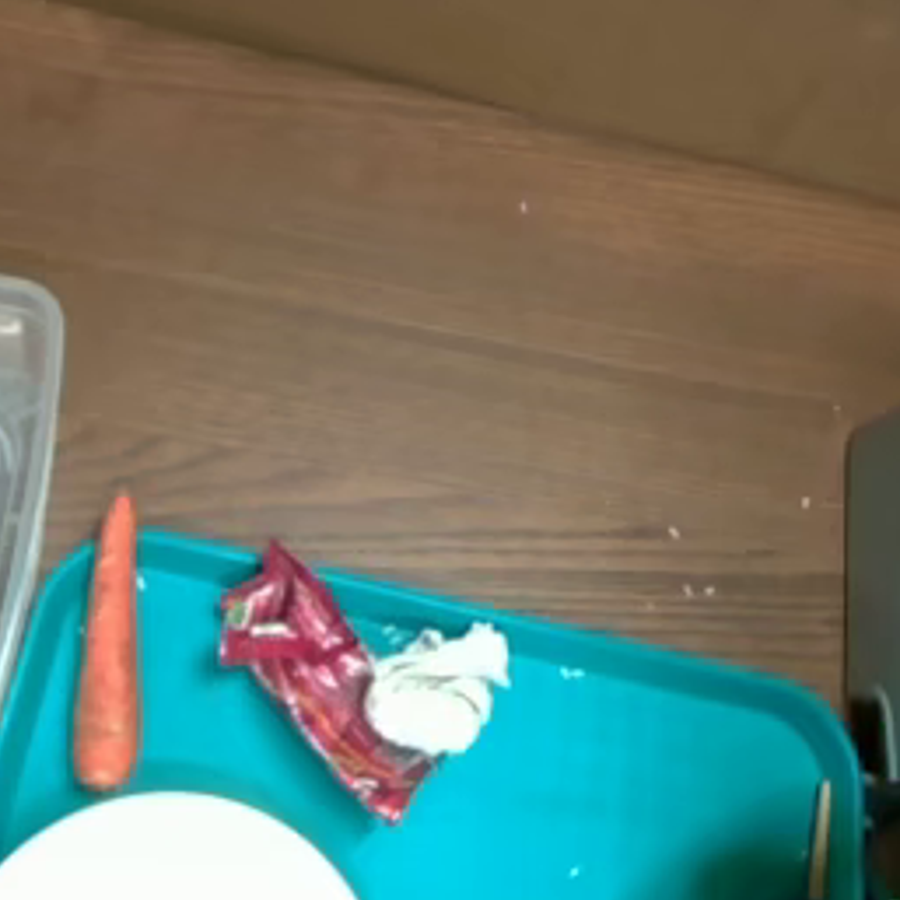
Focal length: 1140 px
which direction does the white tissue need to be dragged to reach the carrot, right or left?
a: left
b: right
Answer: a
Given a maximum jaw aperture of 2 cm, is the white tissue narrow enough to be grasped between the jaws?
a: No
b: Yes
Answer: a
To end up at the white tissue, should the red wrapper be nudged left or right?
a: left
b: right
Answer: b
